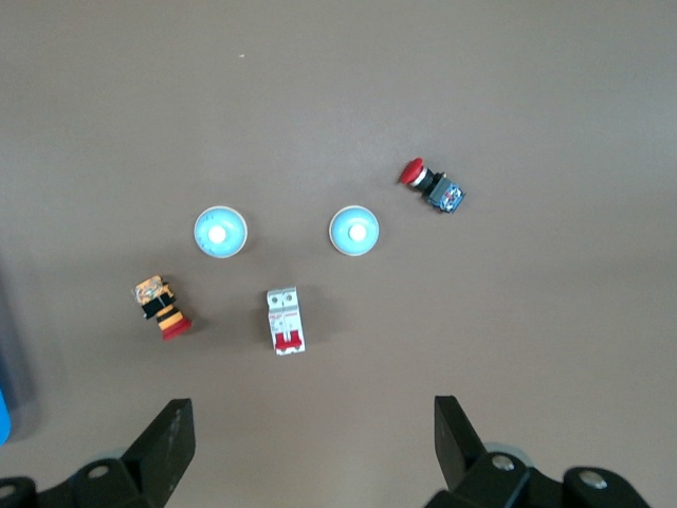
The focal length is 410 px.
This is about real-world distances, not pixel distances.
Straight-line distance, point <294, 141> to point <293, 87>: 65 mm.
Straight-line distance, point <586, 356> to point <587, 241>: 173 mm.
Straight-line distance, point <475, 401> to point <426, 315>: 154 mm.
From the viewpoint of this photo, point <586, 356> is 608 mm away.
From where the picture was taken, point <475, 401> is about 597 mm away.
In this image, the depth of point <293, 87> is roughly 505 mm.
